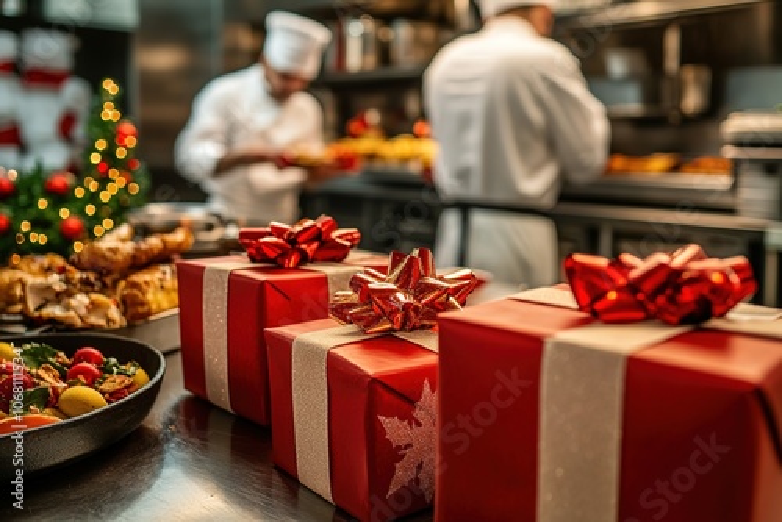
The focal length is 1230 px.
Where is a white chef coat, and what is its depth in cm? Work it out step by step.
Position in the image: (512, 144)
Endpoints: (509, 16), (509, 282)
Apparent span = 282 - 16 = 266 px
Actual span ≈ 71.5 cm
Distance from the camera = focal length × actual span / apparent span = 1230 × 71.5 / 266 = 330.6 cm
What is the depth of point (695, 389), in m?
1.349
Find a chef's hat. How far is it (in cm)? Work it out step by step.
Position in the image: (294, 44)
Endpoints: (268, 14), (319, 69)
Apparent span = √((319 - 268)² + (69 - 14)²) = 75 px
Actual span ≈ 26.3 cm
Distance from the camera = focal length × actual span / apparent span = 1230 × 26.3 / 75 = 431.3 cm
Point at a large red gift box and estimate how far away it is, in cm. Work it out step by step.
Position in the image: (244, 318)
Endpoints: (183, 377), (355, 250)
Apparent span = √((355 - 183)² + (377 - 250)²) = 214 px
Actual span ≈ 29.8 cm
Distance from the camera = focal length × actual span / apparent span = 1230 × 29.8 / 214 = 171.3 cm
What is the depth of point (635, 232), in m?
3.937
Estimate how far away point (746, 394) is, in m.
1.332
